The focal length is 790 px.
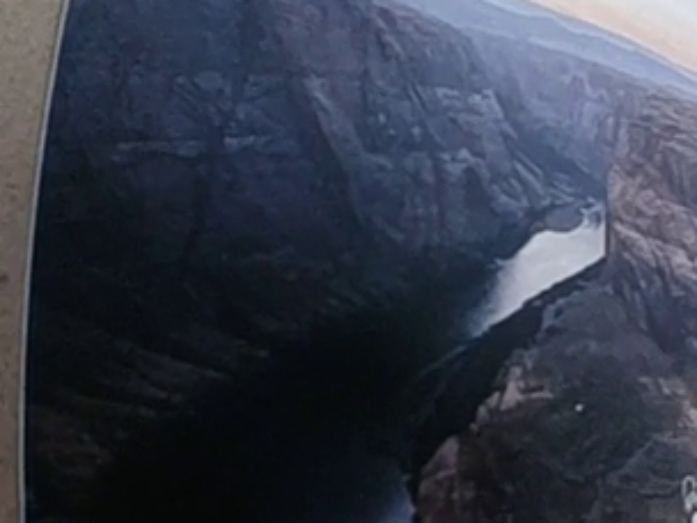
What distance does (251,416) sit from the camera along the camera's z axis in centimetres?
11.2

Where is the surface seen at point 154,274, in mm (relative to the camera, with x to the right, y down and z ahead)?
(-28, 1, 110)

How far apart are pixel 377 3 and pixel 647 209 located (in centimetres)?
7.2

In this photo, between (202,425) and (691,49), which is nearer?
(202,425)

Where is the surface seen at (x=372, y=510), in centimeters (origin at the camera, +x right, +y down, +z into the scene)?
(0.3, 3.8, 11.7)

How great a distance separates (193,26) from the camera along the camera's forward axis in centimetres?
12.2

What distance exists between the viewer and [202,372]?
11.0 cm

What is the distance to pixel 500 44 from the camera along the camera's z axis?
0.497ft

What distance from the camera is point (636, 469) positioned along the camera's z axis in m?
0.14

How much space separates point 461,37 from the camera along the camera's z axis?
0.483ft

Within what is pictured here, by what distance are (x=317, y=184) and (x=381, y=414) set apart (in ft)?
0.12

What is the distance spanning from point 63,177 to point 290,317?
4.0 cm

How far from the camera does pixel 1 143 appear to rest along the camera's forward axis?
10.3 cm

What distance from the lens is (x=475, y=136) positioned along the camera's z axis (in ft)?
0.47

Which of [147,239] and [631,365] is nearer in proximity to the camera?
[147,239]

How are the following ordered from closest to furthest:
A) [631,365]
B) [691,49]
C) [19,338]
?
[19,338] < [631,365] < [691,49]

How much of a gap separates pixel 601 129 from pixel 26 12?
0.375 ft

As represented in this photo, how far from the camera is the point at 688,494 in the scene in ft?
0.49

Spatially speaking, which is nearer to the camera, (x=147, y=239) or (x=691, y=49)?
(x=147, y=239)

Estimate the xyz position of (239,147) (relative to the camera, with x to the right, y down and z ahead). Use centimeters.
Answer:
(-1.7, -1.8, 12.1)

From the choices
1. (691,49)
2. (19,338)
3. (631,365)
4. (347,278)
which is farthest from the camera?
(691,49)

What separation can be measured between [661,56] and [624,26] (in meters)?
0.01

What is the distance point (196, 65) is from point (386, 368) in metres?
0.06
